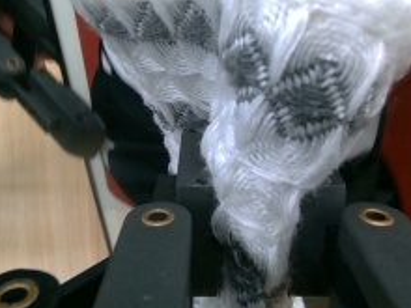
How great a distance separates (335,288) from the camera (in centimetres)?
7.9

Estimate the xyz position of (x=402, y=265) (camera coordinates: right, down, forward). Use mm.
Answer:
(29, 17, 61)

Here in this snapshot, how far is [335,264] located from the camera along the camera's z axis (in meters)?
0.078

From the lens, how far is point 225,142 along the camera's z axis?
71 millimetres

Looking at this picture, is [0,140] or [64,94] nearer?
[64,94]

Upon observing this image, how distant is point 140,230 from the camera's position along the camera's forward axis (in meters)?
0.069

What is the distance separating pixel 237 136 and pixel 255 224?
0.017m

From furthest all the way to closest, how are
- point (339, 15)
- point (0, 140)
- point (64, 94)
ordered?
point (0, 140)
point (64, 94)
point (339, 15)

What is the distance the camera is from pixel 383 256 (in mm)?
63

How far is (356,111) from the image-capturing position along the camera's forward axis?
0.063m

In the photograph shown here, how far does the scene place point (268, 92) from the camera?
0.063 meters

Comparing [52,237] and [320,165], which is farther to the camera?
[52,237]

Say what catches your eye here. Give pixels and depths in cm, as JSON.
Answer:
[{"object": "knitted cloth", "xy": [264, 95], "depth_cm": 6.4}]

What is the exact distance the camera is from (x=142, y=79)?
8.3 cm

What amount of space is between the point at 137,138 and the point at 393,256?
12.3 cm

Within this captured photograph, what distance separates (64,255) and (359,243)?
0.336 meters

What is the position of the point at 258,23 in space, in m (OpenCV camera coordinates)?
(0.008, -0.020, 0.060)

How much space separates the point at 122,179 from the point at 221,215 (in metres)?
0.125
